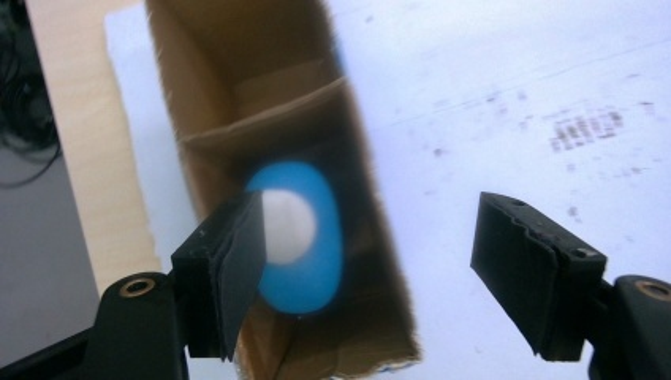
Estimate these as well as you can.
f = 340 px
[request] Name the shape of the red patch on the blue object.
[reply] The patch is white, and roundish.
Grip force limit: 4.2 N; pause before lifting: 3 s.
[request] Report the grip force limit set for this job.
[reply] 4.2 N
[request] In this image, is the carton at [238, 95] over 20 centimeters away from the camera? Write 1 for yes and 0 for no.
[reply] 1
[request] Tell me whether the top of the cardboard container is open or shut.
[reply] Open
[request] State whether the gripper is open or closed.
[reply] The gripper is open.
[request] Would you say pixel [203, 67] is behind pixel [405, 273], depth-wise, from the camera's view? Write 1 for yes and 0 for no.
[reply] 0
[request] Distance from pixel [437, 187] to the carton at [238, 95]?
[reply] 22.3 centimeters
